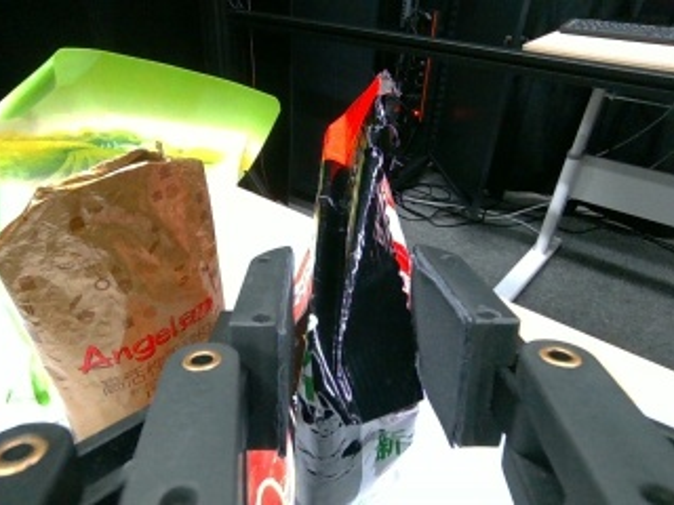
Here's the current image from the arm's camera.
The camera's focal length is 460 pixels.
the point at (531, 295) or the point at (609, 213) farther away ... point at (609, 213)
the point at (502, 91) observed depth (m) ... 1.4
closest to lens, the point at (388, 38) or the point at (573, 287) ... point at (388, 38)
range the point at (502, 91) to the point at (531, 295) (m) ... 0.6
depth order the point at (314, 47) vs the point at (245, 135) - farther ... point at (314, 47)
